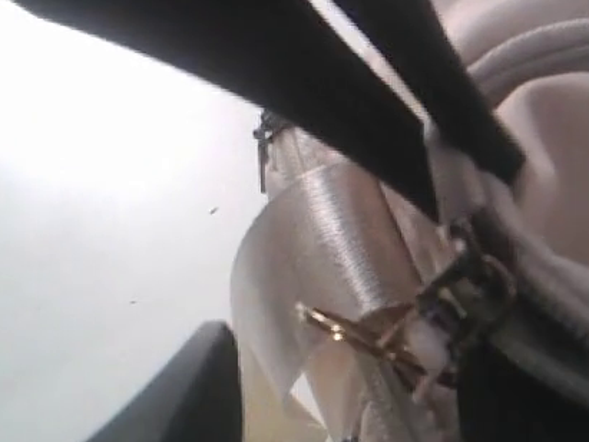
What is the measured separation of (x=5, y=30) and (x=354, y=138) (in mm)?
461

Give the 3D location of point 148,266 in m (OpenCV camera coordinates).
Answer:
(-0.069, 0.021, 0.343)

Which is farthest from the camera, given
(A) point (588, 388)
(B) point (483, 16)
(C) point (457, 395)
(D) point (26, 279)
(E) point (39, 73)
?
(E) point (39, 73)

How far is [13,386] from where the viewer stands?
30.8 centimetres

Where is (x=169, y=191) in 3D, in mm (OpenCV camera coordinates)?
(-65, -16, 374)

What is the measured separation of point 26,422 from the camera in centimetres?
29.7

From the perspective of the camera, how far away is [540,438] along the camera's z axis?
0.079 m

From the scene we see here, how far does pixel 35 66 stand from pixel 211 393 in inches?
16.21

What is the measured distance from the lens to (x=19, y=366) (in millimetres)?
314

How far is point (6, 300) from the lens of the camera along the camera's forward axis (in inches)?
13.30

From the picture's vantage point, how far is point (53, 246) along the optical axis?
1.169 ft

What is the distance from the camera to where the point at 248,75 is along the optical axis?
0.088 meters

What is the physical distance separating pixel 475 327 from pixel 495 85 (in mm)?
64

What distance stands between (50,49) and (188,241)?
0.203 m

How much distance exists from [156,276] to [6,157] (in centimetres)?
13.2

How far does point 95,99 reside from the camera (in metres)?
0.431

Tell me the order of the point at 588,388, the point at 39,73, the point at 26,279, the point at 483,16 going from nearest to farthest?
the point at 588,388 < the point at 483,16 < the point at 26,279 < the point at 39,73

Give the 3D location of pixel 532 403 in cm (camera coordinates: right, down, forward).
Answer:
(2.9, 2.2, 8.6)

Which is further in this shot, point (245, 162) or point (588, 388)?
point (245, 162)

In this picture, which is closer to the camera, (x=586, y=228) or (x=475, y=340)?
(x=475, y=340)

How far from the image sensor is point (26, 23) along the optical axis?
49.6 cm

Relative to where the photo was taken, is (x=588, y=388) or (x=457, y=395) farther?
(x=457, y=395)
